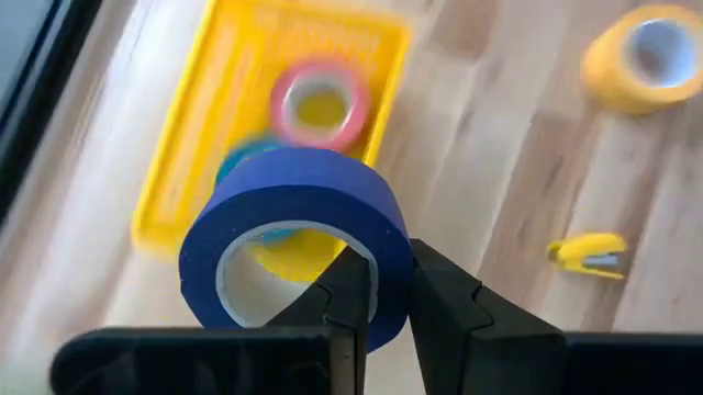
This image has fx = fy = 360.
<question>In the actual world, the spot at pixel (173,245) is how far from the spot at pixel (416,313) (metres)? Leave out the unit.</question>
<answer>0.146</answer>
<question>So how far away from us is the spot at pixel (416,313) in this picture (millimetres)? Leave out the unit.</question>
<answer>88</answer>
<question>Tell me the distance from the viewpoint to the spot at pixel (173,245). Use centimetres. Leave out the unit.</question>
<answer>18.4</answer>
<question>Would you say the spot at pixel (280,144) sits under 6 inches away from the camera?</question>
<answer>No.</answer>
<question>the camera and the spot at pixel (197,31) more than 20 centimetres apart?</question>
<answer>Yes.</answer>
